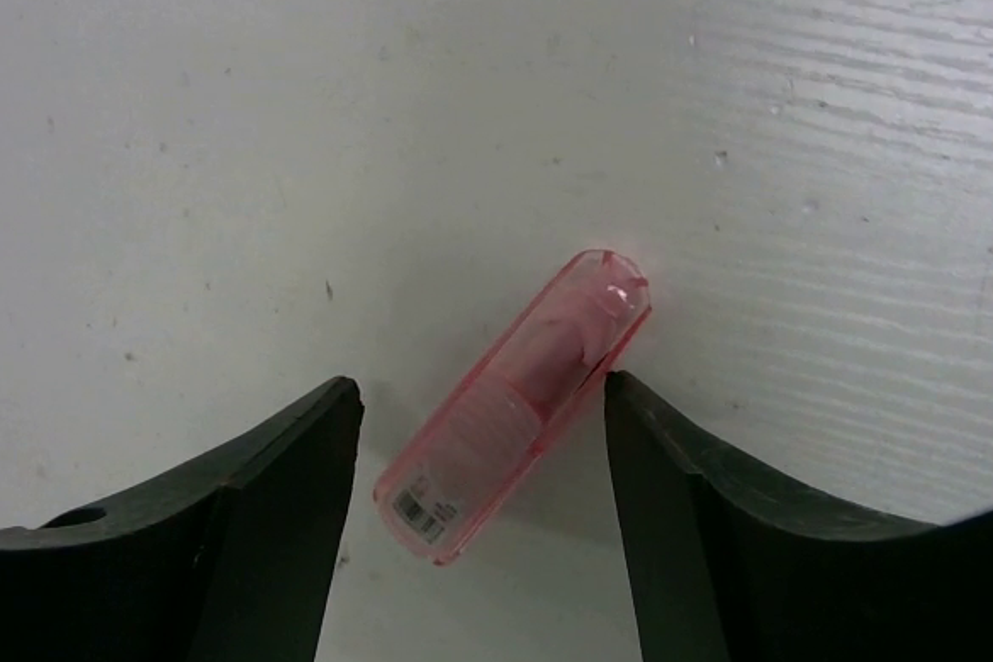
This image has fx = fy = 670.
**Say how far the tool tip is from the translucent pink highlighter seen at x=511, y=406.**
0.8 cm

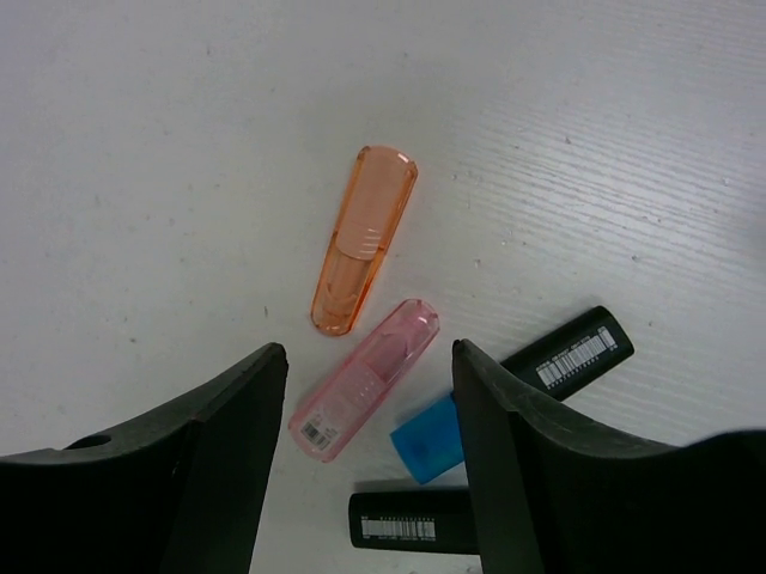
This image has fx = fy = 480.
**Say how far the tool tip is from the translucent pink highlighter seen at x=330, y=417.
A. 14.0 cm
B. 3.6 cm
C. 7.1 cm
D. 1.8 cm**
C. 7.1 cm

